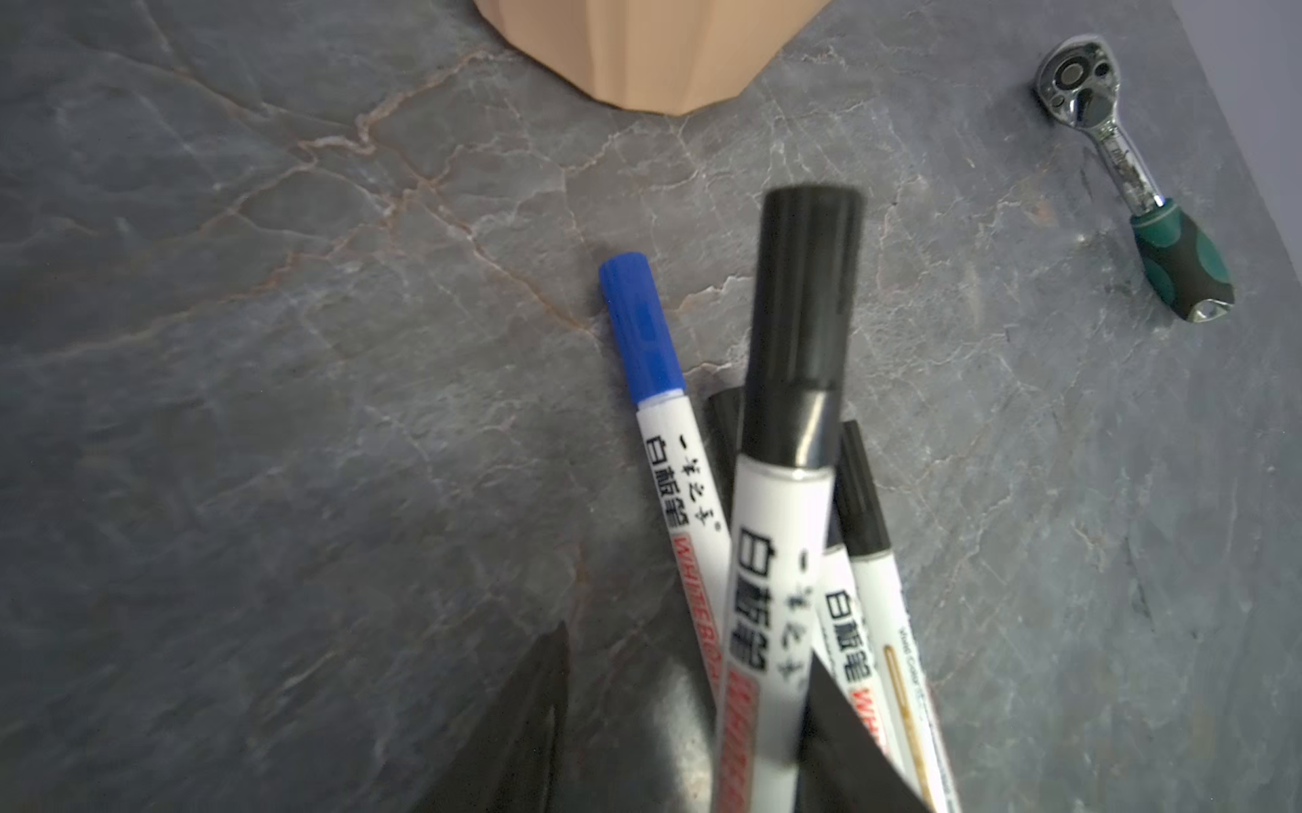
Question: Would pushing the blue cap at 638,330 away from the green handle send it rightward in this image?
Answer: no

Question: A box must be placed so both the green handle and the blue cap at 638,330 are to its left in the image. Which one should it sit just beside, the blue cap at 638,330 or the green handle?
Answer: the green handle

